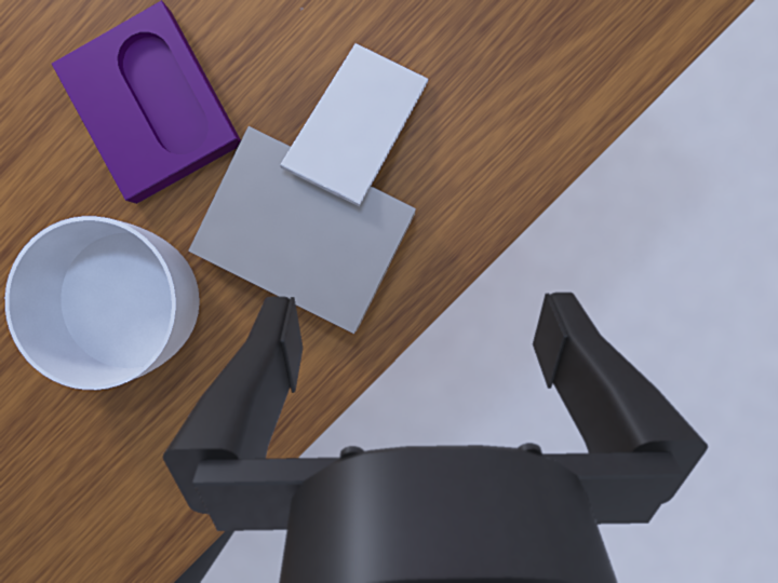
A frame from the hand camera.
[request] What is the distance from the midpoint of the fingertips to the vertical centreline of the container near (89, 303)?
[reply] Approximately 7 inches
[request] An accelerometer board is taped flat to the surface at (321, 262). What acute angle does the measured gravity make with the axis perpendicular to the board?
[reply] Approximately 0 degrees
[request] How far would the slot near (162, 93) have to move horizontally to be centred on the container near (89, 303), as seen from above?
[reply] Approximately 5 inches
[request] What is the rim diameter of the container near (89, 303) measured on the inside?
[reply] Approximately 3 inches
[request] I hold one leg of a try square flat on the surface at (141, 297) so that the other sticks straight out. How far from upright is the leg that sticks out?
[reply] Approximately 0 degrees
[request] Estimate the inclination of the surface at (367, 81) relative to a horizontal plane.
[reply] Approximately 17 degrees
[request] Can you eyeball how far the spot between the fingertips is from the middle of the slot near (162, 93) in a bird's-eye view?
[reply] Approximately 7 inches
